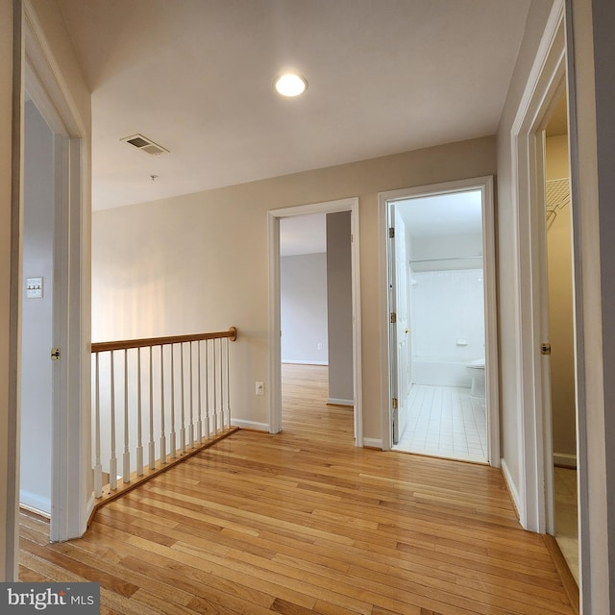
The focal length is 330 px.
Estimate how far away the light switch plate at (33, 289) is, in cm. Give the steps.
Endpoints: (34, 277), (34, 298)
Actual size ≈ 13.1 cm
Size in pixels = 298 - 277 = 21 px
Depth = focal length · actual size / size in pixels = 330 · 13.1 / 21 = 205.9 cm
